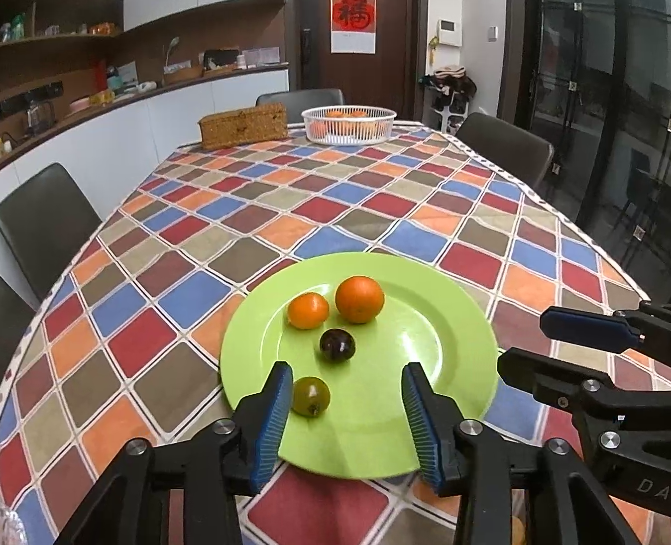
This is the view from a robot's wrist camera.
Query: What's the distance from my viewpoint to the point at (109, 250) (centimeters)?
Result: 39.9
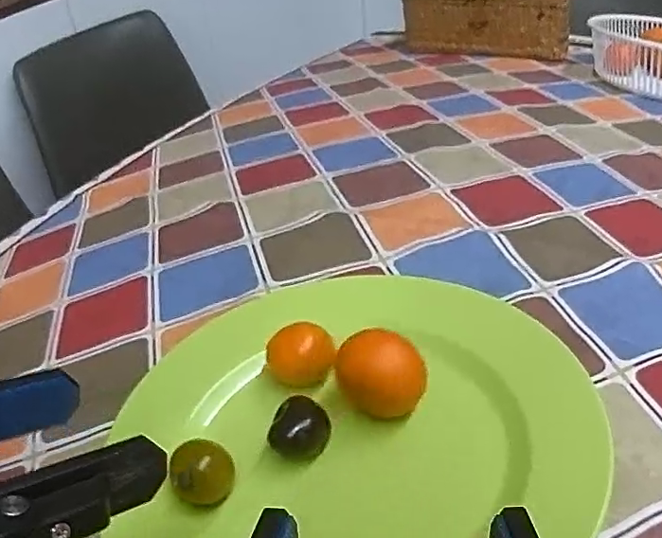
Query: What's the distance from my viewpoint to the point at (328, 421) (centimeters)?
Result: 24.2
